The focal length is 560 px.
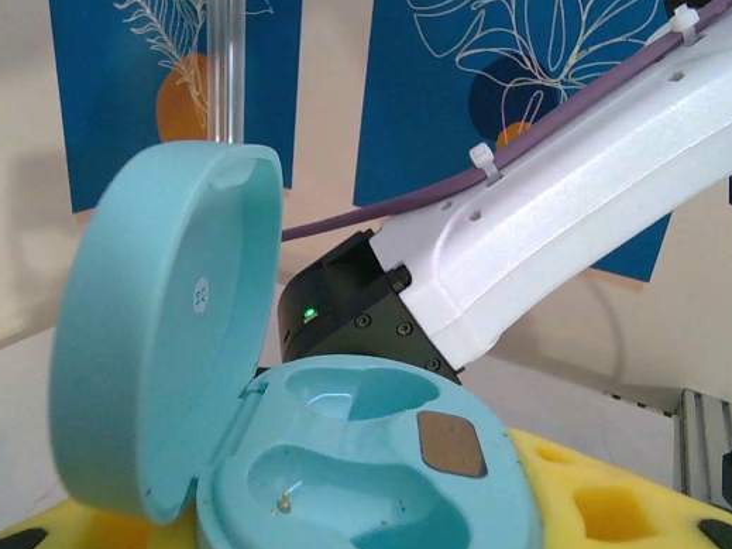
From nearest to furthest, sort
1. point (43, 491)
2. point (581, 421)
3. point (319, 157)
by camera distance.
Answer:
point (43, 491) → point (581, 421) → point (319, 157)

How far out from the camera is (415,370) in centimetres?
9.5

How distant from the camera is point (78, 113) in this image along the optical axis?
661 mm

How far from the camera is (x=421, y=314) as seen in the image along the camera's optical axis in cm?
21.6

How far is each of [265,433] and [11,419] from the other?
578mm

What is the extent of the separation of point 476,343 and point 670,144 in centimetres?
10.8

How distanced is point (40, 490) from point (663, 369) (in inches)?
27.56

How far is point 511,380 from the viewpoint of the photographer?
68.2 cm

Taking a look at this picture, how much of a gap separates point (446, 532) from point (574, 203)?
0.179 metres

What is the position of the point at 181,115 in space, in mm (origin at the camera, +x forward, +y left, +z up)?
(813, 274, 237)

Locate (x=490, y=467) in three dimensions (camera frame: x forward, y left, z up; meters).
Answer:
(0.070, -0.016, -0.024)

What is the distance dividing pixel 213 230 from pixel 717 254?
2.312ft

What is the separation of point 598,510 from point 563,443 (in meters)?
0.565

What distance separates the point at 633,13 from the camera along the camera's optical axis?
0.598m

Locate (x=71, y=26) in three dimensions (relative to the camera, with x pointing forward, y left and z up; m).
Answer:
(0.622, 0.339, 0.285)

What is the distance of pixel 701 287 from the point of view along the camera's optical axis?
2.153 ft

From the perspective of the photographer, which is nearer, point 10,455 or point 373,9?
point 10,455

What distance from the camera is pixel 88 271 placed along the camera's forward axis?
1.95 inches

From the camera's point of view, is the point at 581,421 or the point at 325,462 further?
the point at 581,421

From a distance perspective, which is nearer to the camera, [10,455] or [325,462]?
[325,462]

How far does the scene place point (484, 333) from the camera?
22.7 centimetres

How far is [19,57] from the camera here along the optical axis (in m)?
0.581

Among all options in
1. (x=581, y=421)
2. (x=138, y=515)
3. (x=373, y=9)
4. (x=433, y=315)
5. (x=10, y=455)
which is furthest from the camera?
(x=373, y=9)
